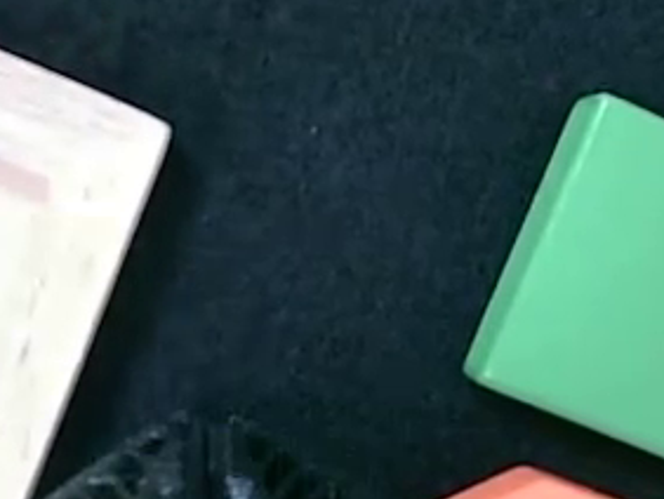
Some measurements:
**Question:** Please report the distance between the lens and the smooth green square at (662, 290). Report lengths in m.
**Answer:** 0.125 metres.

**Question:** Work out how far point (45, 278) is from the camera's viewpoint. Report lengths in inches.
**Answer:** 4.8 inches.

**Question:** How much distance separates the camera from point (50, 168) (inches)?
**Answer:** 4.8 inches.

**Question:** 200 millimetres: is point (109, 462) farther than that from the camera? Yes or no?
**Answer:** No.

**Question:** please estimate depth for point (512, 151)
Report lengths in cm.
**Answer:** 13.0 centimetres.

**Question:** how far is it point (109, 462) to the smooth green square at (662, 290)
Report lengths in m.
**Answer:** 0.066 metres.

